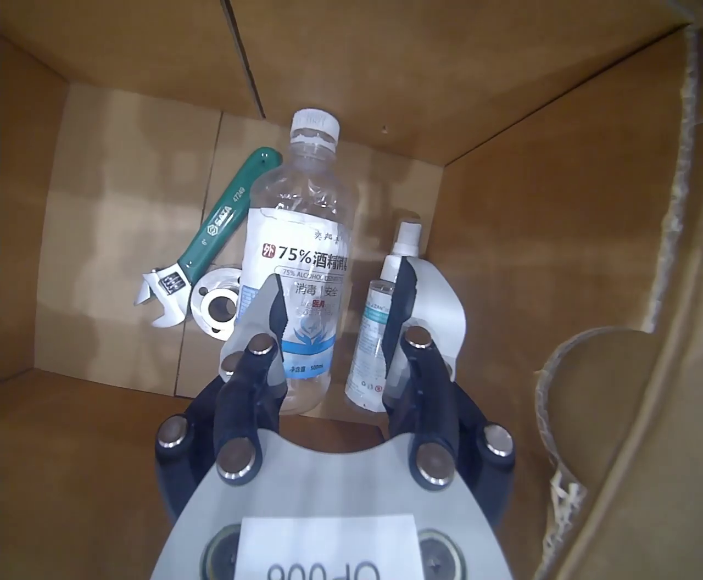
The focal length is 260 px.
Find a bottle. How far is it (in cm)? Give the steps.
Position in the image: (364, 383)
Endpoints: (363, 408), (403, 221)
Apparent span = √((403 - 363)² + (408 - 221)²) = 191 px
Actual span ≈ 13.3 cm
Distance from the camera = focal length · actual span / apparent span = 260 · 13.3 / 191 = 18.1 cm
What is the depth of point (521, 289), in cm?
10.9
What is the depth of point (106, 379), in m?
0.202
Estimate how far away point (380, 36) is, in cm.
9.6
